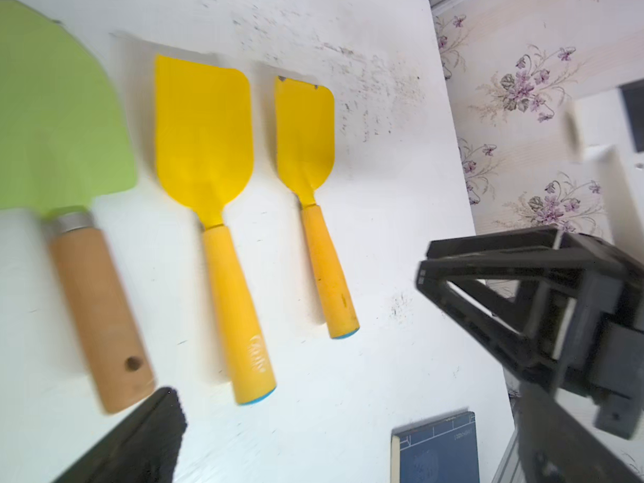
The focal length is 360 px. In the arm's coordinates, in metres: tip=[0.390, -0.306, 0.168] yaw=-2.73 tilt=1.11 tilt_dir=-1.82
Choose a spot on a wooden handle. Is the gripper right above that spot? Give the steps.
Wooden handle: at (100, 313)
Spot straight below the gripper: (156, 371)
Gap right in the picture ~ -0.025 m
Gap up in the picture ~ 0.024 m
Picture right, in the arm's axes = (cos(yaw), sin(yaw)) = (cos(-2.73), sin(-2.73)) = (-0.916, -0.400)
Picture up, in the arm's axes = (-sin(yaw), cos(yaw)) = (0.400, -0.916)
Move = gap right * picture right + gap up * picture up = -0.025 * (-0.916, -0.400) + 0.024 * (0.400, -0.916) = (0.033, -0.012) m
Goal = tip + move = (0.390, -0.306) + (0.033, -0.012) = (0.423, -0.318) m
Distance to move = sqrt(0.033**2 + (-0.012)**2) = 0.035 m
Lined up (within 0.02 m)? 0.035 >= 0.02, so no
